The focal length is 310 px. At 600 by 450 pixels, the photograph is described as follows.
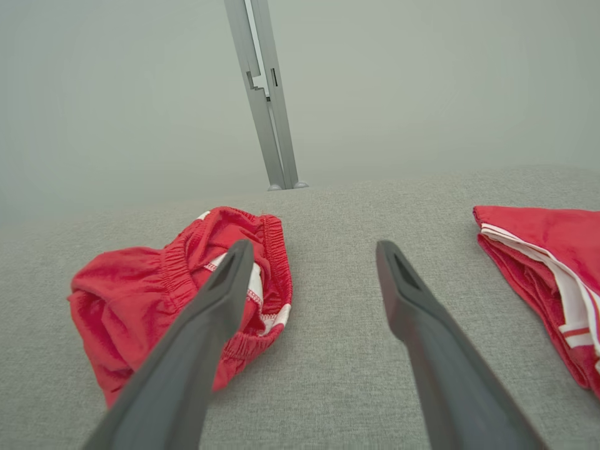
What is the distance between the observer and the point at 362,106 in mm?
657

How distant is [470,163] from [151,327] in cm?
73.1

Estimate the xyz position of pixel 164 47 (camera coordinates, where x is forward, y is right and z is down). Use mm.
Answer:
(633, -282, -371)

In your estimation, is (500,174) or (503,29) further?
(503,29)

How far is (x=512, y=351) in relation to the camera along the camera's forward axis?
20.4cm

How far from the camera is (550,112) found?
0.62m

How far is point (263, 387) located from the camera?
211 mm

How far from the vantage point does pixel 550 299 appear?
0.22 m

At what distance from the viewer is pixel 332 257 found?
305 mm

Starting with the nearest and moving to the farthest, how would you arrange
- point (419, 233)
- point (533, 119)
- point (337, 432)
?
point (337, 432)
point (419, 233)
point (533, 119)

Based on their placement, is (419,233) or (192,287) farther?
(419,233)

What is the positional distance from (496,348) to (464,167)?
1.955ft

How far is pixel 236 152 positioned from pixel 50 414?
61.6cm

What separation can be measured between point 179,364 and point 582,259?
28.9cm

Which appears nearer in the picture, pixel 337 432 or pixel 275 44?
pixel 337 432

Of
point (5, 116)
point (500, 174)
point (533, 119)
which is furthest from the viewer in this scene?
point (5, 116)

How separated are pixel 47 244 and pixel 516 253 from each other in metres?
0.57

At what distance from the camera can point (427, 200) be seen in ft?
1.24

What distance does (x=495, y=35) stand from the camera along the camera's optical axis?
559 mm

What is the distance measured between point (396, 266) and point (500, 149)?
739 millimetres

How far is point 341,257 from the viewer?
11.93 inches

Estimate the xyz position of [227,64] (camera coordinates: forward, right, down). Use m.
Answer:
(0.639, -0.151, -0.337)

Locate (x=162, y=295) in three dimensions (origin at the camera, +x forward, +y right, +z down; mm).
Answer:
(207, -92, 48)
